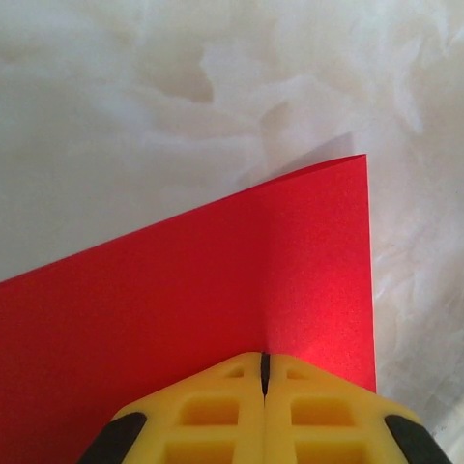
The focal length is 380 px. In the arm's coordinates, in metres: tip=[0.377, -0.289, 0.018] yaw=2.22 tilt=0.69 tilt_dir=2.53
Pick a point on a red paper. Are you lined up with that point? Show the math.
Red paper: at (261, 270)
Spot straight below the gripper: (260, 369)
Gap right in the image ≈ -0.002 m
Gap up in the image ≈ 0.028 m
Image right, in the arm's axes = (cos(yaw), sin(yaw)) = (cos(2.22), sin(2.22)) = (-0.605, 0.797)
Image up, in the arm's axes = (-sin(yaw), cos(yaw)) = (-0.797, -0.605)
Move = gap right · image right + gap up · image up = -0.002 · (-0.605, 0.797) + 0.028 · (-0.797, -0.605) = (-0.021, -0.019) m
New position = tip + move = (0.377, -0.289) + (-0.021, -0.019) = (0.356, -0.308) m
Distance to move = √((-0.021)² + (-0.019)²) = 0.028 m
Lined up (within 0.02 m)? 0.028 ≥ 0.02, so no
